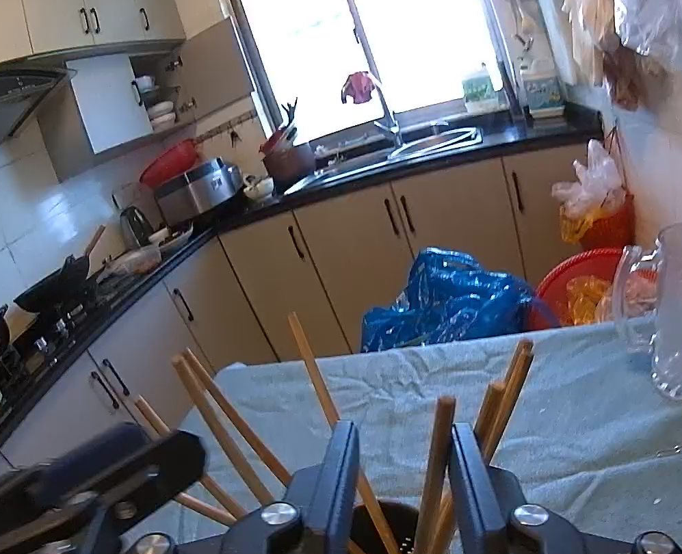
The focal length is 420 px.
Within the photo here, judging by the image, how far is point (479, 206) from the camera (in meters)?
1.280

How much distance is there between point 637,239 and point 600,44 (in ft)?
1.930

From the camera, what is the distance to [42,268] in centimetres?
136.6

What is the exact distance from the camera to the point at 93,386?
0.983 meters

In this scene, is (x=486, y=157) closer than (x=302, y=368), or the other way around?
(x=302, y=368)

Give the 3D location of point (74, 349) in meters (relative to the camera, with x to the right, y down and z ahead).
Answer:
(-0.725, 0.169, 0.957)

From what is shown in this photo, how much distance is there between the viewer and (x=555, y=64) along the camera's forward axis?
1301mm

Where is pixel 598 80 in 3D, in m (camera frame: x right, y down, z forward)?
(0.517, -0.436, 0.692)

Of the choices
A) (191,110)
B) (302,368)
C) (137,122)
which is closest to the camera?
(302,368)

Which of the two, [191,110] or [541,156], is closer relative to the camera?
[541,156]

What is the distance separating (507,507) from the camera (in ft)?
0.236

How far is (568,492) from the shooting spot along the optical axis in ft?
0.860

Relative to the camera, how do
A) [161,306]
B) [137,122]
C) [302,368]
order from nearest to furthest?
[302,368], [161,306], [137,122]

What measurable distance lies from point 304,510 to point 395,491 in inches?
11.59

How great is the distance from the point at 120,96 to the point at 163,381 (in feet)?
3.914

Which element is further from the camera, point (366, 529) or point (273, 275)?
point (273, 275)

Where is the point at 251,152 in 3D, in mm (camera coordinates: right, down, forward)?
(-452, -616, 1990)

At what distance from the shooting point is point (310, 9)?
1.724 meters

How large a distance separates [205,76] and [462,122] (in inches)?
49.81

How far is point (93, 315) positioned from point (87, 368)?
214 mm

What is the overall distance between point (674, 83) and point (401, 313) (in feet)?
2.308

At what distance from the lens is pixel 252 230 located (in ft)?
5.128

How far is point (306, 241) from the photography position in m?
1.521
